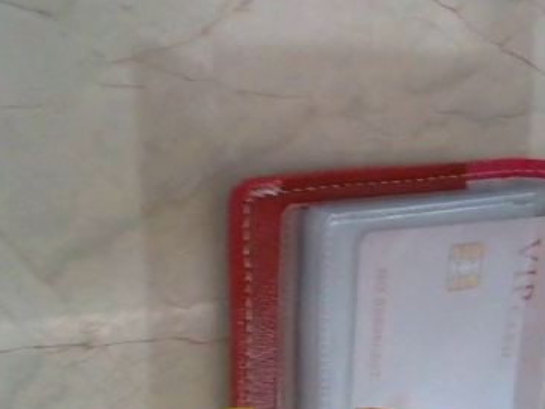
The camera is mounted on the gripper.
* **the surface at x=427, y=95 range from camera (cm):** 13.3
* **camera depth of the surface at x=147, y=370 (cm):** 13.4
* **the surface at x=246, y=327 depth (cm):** 13.0
